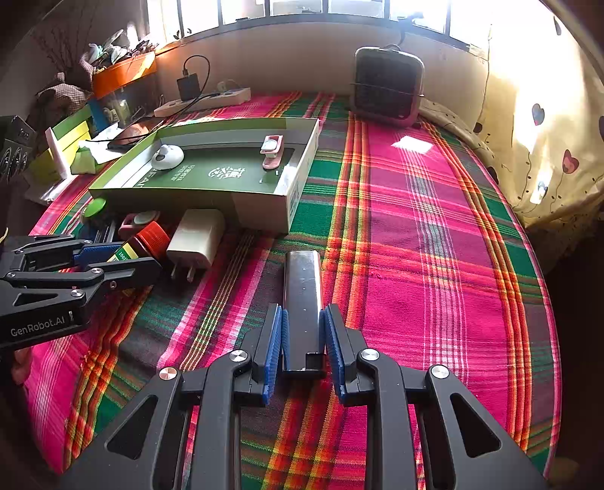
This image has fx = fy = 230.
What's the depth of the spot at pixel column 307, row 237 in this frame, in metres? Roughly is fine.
0.17 m
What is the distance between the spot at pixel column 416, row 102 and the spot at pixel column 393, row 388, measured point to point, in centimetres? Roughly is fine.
38 cm
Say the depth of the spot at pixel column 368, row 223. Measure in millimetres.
174 mm
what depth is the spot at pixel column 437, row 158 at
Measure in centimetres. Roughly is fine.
25 cm
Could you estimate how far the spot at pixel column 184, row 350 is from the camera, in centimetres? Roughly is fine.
11 cm
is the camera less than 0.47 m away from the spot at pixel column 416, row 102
yes
